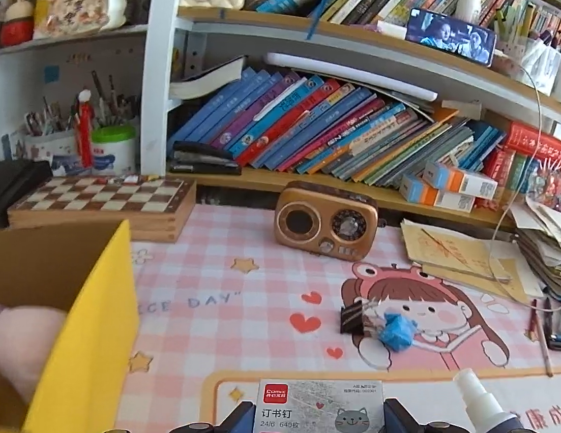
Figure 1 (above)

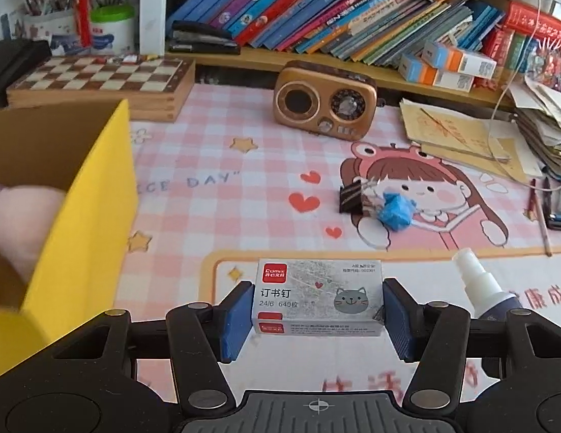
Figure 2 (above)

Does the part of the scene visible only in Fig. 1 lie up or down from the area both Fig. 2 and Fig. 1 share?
Up

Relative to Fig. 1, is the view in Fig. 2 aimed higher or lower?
Lower

